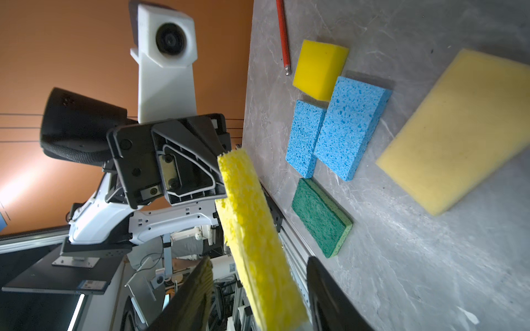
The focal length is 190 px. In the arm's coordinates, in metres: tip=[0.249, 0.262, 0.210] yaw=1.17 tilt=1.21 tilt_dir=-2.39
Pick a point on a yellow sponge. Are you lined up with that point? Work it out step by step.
Yellow sponge: at (323, 58)
Spot straight below the gripper: (442, 213)
Offset right in the picture: about -0.140 m
Offset up in the picture: about 0.175 m
Picture right, in the arm's axes = (cos(yaw), sin(yaw)) = (cos(1.17), sin(1.17)) = (0.390, 0.921)
Picture up, in the arm's axes = (-sin(yaw), cos(yaw)) = (-0.921, 0.390)
Move = offset right * picture right + offset up * picture up = -0.140 * (0.390, 0.921) + 0.175 * (-0.921, 0.390) = (-0.216, -0.061) m
Target = tip + move = (0.249, 0.262) + (-0.216, -0.061) = (0.033, 0.201) m
Distance to move = sqrt((-0.216)^2 + (-0.061)^2) = 0.224 m
Lined up (within 0.02 m)? 0.224 >= 0.02, so no
